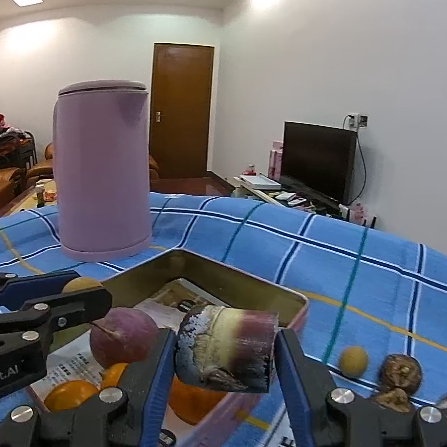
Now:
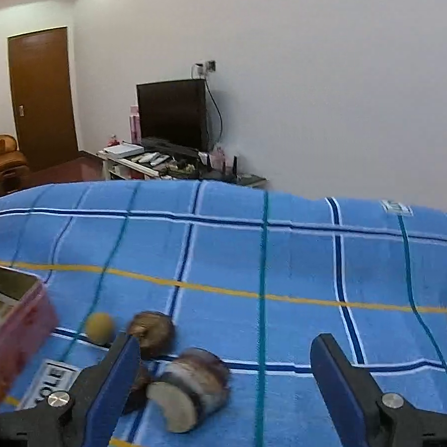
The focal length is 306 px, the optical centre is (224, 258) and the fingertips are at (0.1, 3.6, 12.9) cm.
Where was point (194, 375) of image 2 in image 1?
out of view
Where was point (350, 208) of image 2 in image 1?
out of view
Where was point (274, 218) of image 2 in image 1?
out of view
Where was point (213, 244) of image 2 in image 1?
[433, 304]
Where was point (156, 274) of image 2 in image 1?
[390, 321]
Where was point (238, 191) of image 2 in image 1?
out of view
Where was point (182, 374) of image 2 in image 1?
out of view
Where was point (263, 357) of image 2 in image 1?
out of view
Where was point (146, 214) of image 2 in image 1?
[377, 262]
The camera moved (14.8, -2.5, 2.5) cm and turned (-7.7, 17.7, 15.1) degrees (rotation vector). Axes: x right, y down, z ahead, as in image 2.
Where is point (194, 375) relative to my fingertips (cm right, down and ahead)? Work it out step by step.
In image 1: out of view, so can't triangulate
Estimated depth ≈ 16.7 cm
Right of the camera ≈ -1.7 cm
Down from the camera ≈ 6.8 cm
Offset = (right, down, depth) - fingertips = (-1.7, 6.8, 16.7) - (0.1, 3.6, 12.9) = (-1.8, 3.2, 3.8) cm
Would the fingertips close on that exact spot? no
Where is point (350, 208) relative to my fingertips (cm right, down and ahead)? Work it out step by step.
In image 1: out of view, so can't triangulate
Estimated depth ≈ 30.6 cm
Right of the camera ≈ 13.6 cm
Down from the camera ≈ -5.4 cm
Offset = (right, down, depth) - fingertips = (13.6, -5.4, 30.6) - (0.1, 3.6, 12.9) = (13.5, -9.0, 17.7) cm
Would the fingertips close on that exact spot? no
